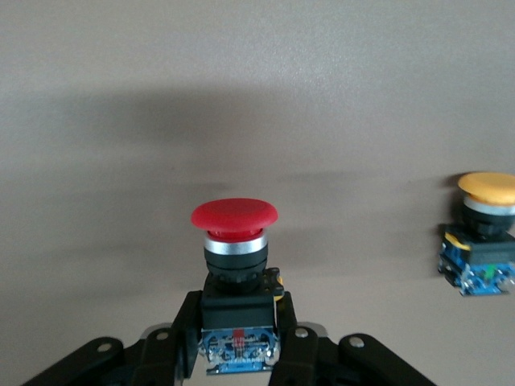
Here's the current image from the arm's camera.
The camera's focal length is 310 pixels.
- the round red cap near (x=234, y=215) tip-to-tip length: 36 mm
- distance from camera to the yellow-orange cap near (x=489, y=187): 182 mm
